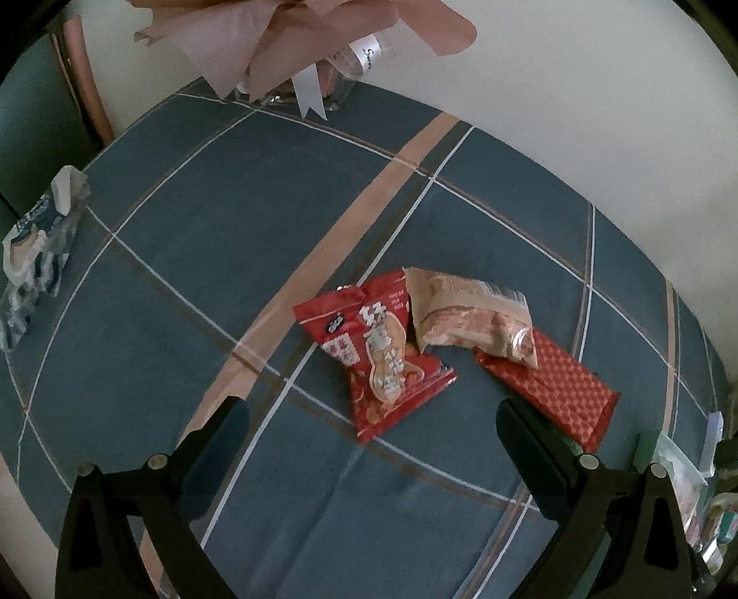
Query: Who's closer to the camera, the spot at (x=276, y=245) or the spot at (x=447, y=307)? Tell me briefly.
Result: It looks like the spot at (x=447, y=307) is nearer.
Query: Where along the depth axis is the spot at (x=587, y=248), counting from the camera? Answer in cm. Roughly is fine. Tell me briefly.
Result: Estimated at 27cm.
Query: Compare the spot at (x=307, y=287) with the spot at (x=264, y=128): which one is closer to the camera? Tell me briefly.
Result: The spot at (x=307, y=287) is nearer.
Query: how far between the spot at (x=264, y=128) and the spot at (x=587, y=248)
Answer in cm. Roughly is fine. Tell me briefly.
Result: It's about 40cm.
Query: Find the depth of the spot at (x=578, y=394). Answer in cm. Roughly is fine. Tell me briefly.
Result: It's 17cm away.
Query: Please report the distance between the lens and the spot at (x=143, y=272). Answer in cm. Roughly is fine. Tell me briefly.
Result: Its depth is about 20cm.
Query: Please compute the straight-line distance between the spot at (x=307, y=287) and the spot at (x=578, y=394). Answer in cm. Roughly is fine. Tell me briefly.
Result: I get 22cm.
